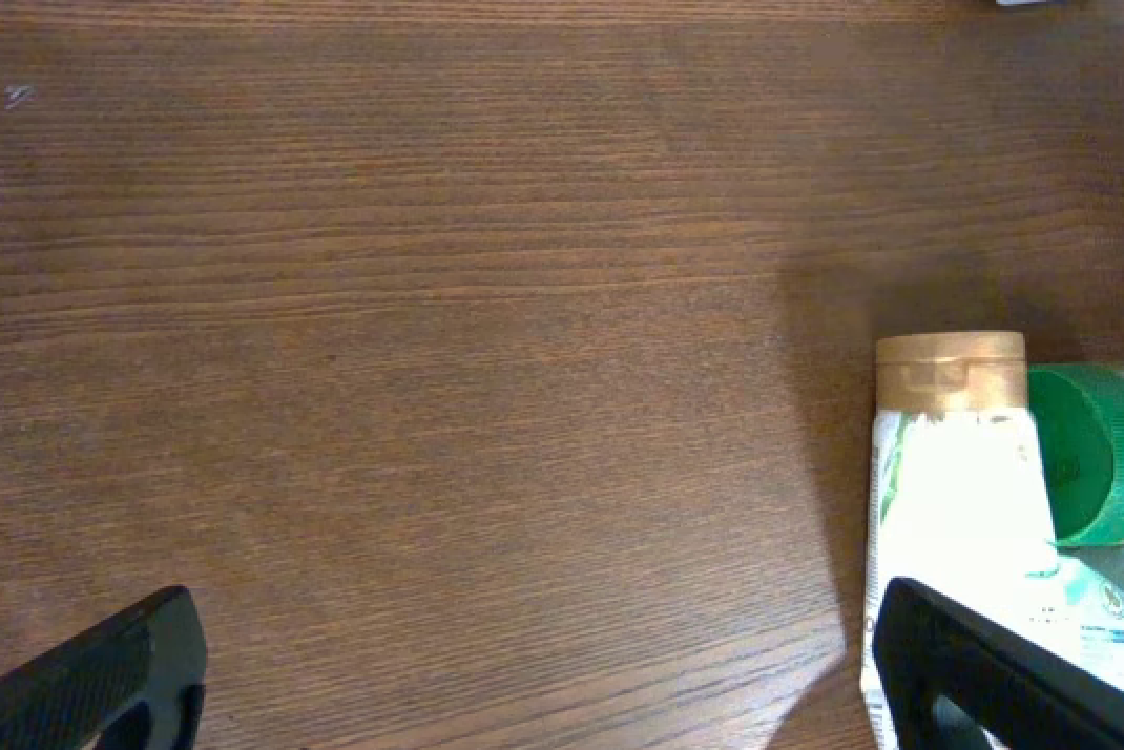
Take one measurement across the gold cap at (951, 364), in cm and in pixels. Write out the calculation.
True span ≈ 2.7 cm
Endpoints: (951, 332), (951, 408)
Apparent span = 408 - 332 = 76 px
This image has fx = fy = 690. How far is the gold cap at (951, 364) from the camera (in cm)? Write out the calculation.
Depth = focal length × true span / apparent span = 690 × 2.7 / 76 = 24.5 cm
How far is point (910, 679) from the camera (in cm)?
8.6
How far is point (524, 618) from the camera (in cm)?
24.3
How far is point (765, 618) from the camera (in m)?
0.262
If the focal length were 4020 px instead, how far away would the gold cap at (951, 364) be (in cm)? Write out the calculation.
Depth = focal length × true span / apparent span = 4020 × 2.7 / 76 = 142.8 cm
